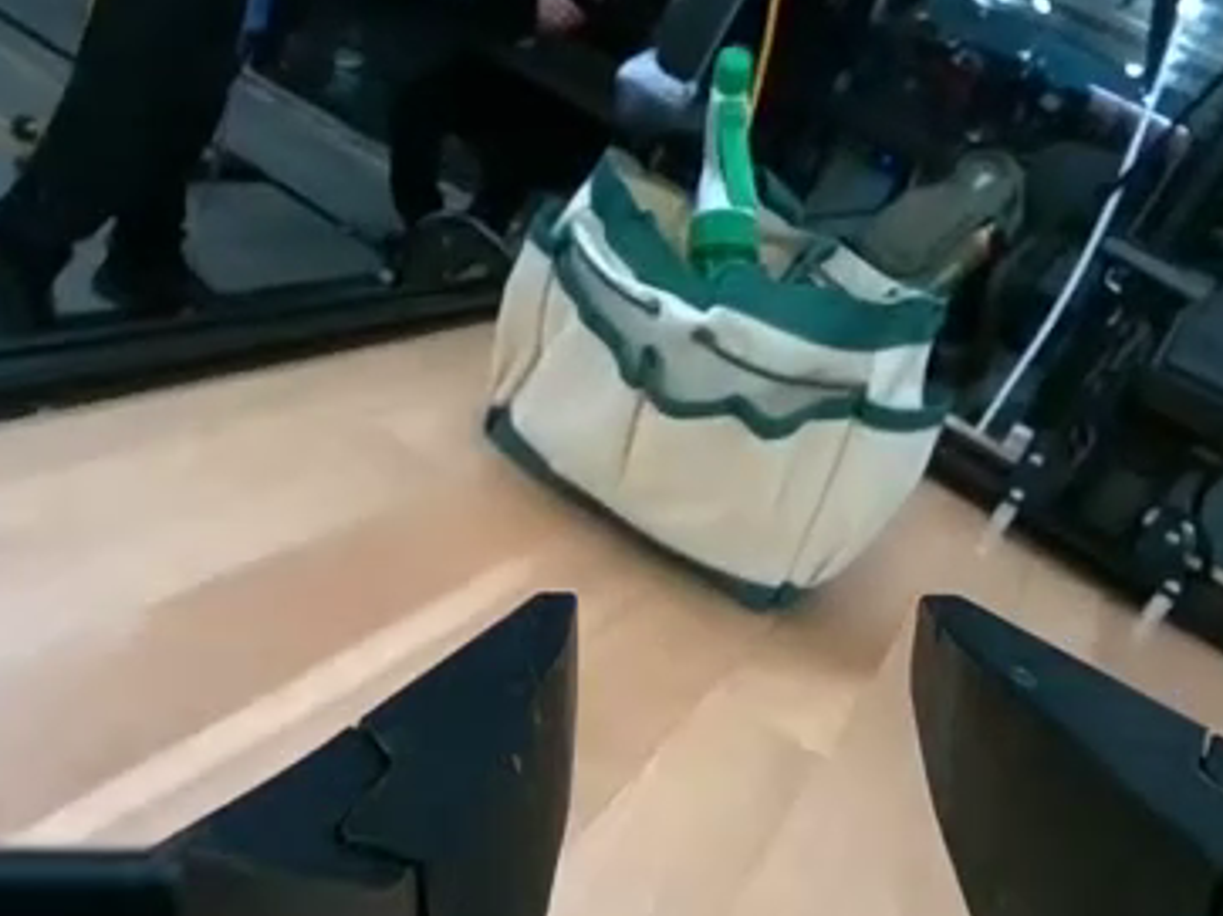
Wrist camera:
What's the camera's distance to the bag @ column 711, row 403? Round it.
40 cm.
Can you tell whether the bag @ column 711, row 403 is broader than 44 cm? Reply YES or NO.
NO.
